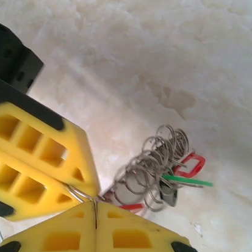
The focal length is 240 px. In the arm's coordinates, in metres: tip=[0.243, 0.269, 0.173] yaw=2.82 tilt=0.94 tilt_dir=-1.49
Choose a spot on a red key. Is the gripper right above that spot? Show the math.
Red key: pixel (192, 163)
Going straight down, the gripper lands at: (177, 218)
Error right in the image ≈ 0.022 m
Error up in the image ≈ 0.049 m
Image right, in the arm's axes = (cos(yaw), sin(yaw)) = (cos(2.82), sin(2.82)) = (-0.949, 0.316)
Image up, in the arm's axes = (-sin(yaw), cos(yaw)) = (-0.316, -0.949)
Move = error right × image right + error up × image up = 0.022 × (-0.949, 0.316) + 0.049 × (-0.316, -0.949) = (-0.036, -0.040) m
Goal = tip + move = (0.243, 0.269) + (-0.036, -0.040) = (0.207, 0.229) m
Length of the move = √((-0.036)² + (-0.040)²) = 0.054 m
Lined up (within 0.02 m)? 0.054 ≥ 0.02, so no
